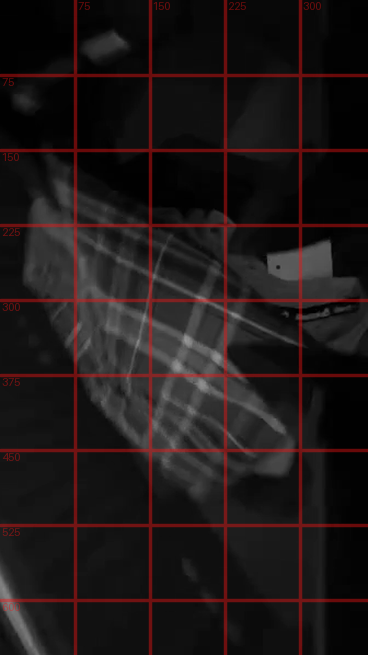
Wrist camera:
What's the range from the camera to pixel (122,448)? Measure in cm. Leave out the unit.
40.5

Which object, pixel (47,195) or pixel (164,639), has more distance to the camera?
pixel (164,639)

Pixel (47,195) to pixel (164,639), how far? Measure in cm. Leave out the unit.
36.4

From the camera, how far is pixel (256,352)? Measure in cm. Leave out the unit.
8.3

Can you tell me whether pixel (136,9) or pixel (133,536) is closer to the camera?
pixel (136,9)

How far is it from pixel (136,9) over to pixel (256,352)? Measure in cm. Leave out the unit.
14.7

